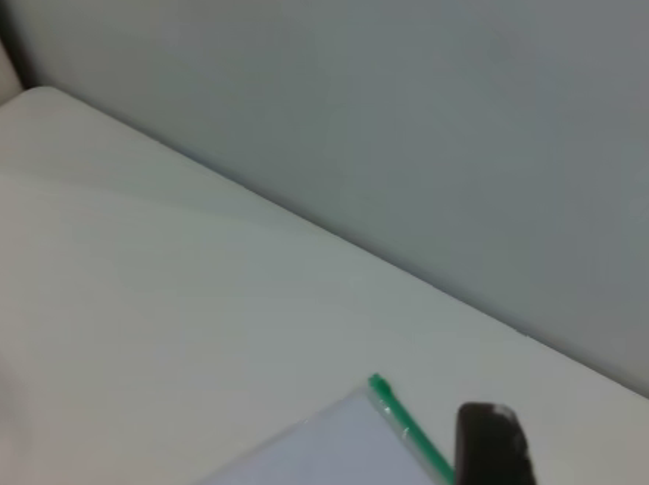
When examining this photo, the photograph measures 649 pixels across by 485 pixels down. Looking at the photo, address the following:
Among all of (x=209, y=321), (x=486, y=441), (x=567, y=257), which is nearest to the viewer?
(x=486, y=441)

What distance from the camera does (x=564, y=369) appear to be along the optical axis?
2.396ft

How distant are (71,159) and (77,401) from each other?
0.316 m

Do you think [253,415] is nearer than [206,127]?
Yes

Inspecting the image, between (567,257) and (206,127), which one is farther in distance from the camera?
(206,127)

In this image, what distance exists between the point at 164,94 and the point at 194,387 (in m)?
0.308

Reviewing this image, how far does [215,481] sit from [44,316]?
24.0cm

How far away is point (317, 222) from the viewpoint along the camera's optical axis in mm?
867

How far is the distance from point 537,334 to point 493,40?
29.3cm

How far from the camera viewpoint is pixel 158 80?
874 mm

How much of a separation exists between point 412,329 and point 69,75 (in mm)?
503

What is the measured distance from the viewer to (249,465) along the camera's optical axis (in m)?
0.690

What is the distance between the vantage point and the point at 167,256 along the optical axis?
852 millimetres

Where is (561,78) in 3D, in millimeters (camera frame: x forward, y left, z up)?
(541, -143, 100)

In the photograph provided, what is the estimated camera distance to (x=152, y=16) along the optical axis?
2.620 ft

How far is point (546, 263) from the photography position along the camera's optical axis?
679 millimetres

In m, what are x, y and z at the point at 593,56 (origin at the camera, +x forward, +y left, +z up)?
(0.515, -0.155, 0.107)

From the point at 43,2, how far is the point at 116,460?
19.11 inches

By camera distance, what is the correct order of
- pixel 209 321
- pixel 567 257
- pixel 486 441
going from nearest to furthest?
pixel 486 441 < pixel 567 257 < pixel 209 321

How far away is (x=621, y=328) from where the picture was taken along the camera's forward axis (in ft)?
2.214

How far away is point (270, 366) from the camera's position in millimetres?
754

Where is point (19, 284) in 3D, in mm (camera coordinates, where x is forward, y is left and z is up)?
(841, 283, -39)

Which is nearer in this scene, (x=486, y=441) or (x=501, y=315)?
(x=486, y=441)
